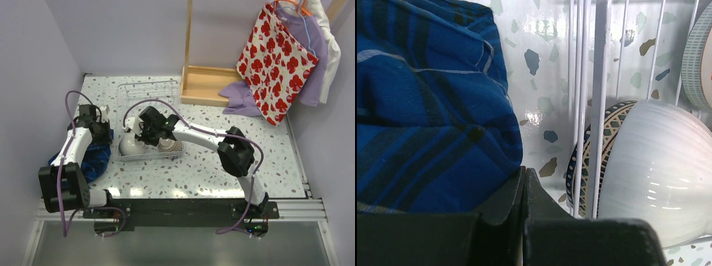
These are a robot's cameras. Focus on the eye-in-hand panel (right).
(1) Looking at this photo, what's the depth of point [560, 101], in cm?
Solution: Somewhere near 20.5 cm.
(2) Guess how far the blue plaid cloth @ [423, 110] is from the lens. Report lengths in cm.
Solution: It's roughly 9.1 cm from the lens.
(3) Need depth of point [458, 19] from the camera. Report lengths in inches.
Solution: Looks like 5.8 in.
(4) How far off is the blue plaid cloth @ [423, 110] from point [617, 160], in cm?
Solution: I get 11.2 cm.
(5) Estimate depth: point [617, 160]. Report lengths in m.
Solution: Its depth is about 0.137 m.
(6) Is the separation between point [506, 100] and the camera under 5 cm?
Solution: no
